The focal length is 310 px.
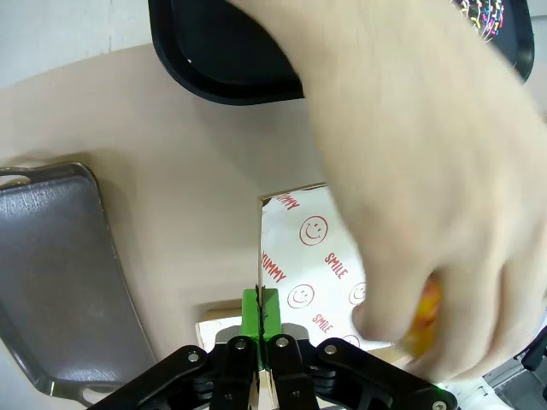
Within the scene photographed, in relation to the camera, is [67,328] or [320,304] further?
[67,328]

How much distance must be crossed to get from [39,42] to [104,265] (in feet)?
0.901

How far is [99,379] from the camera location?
1.304 feet

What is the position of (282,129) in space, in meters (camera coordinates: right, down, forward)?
(0.015, -0.085, 0.313)

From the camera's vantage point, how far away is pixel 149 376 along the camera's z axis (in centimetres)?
8.2

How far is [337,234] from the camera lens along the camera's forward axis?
0.552 ft

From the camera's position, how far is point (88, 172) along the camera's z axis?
0.287m

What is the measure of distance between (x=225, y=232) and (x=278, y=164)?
9.5 centimetres

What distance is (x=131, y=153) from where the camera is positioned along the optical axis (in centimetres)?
29.9

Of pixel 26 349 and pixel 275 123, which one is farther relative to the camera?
pixel 26 349

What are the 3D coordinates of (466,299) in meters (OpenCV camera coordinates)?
(0.064, 0.028, 0.083)

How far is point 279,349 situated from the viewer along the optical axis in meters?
0.096

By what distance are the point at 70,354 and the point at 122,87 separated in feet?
1.286

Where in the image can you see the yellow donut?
(425, 314)

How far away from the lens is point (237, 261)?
35.7 centimetres

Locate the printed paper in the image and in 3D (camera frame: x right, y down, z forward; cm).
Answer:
(313, 256), at (2.5, 2.5, 16.7)

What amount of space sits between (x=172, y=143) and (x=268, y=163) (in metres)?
0.103

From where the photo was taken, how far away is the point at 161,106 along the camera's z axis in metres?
0.288

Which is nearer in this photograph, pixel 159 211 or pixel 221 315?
pixel 159 211
